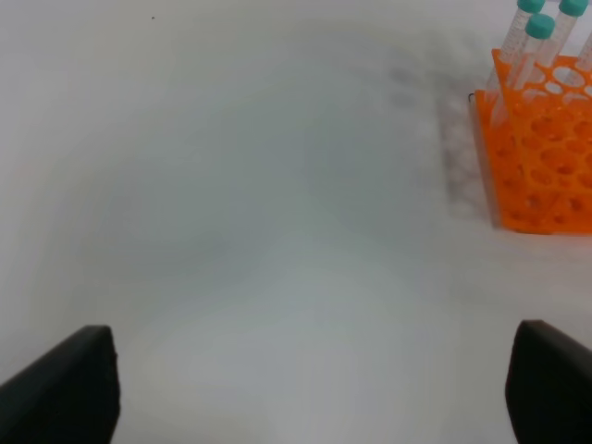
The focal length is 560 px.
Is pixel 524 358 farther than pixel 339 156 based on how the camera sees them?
No

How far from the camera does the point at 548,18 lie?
43.8 centimetres

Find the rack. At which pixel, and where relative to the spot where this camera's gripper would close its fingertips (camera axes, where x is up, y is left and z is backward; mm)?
[547, 158], offset (81, -187, -314)

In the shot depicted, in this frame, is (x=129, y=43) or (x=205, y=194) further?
(x=129, y=43)

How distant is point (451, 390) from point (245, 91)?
0.32 m

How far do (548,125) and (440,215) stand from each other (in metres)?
0.11

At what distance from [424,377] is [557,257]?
0.16 meters

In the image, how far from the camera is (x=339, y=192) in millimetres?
470

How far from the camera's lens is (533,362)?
11.2 cm

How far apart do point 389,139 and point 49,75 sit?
0.32 m

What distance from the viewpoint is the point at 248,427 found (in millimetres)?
350

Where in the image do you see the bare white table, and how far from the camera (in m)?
[258, 231], 0.439 m

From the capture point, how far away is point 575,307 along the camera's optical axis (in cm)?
42.3

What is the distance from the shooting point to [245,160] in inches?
18.97

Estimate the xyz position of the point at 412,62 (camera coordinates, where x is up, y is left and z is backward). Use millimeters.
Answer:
(167, -114, -580)

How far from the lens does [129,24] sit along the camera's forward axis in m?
0.58

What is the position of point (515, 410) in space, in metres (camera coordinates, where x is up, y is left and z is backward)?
(-0.040, -0.046, -0.122)

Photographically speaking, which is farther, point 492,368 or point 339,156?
point 339,156

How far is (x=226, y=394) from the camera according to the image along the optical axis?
1.185 feet
